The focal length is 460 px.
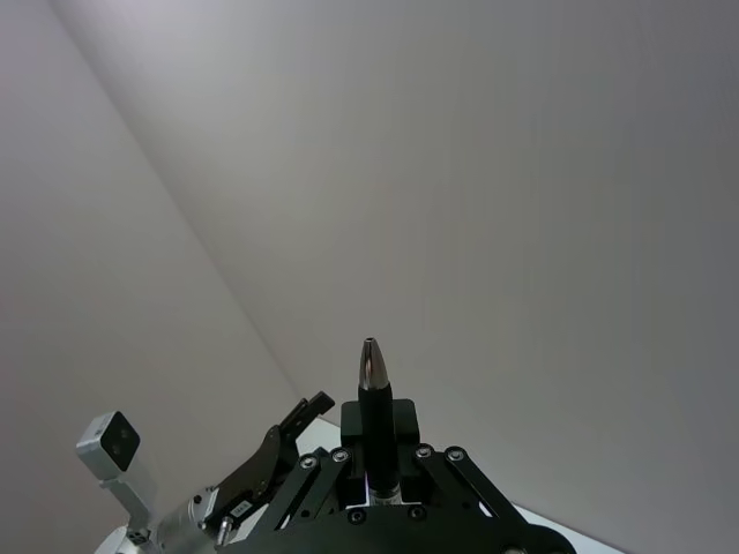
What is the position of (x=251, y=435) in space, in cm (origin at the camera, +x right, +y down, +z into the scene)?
(-25.4, 34.8, 99.6)

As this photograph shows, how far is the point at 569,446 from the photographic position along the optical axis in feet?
1.328

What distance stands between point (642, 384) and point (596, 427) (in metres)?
0.076

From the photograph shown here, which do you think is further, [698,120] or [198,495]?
[198,495]

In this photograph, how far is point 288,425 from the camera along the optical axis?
0.448m

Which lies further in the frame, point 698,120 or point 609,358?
point 609,358

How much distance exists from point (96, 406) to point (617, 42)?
0.933 meters

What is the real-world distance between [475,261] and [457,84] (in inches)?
5.39

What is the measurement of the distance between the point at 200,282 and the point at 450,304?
67.7cm

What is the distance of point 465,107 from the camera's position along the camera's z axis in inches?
11.34

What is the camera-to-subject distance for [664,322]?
270 millimetres

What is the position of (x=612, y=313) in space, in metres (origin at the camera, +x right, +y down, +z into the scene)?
(0.160, 0.023, 0.293)

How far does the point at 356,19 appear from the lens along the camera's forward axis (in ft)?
1.027

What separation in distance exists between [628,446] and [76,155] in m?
0.943

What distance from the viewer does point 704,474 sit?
0.312 metres

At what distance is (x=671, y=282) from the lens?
25.3cm

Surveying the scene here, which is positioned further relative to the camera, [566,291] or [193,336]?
[193,336]

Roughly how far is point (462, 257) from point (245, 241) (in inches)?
18.31

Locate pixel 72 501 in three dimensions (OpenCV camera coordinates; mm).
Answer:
(-522, 397, 798)

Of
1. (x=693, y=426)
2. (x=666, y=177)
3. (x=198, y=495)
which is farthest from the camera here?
(x=198, y=495)

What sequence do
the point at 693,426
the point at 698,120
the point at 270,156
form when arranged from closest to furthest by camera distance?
the point at 698,120 → the point at 693,426 → the point at 270,156

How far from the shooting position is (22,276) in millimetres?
767

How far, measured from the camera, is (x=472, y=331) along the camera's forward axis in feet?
1.361
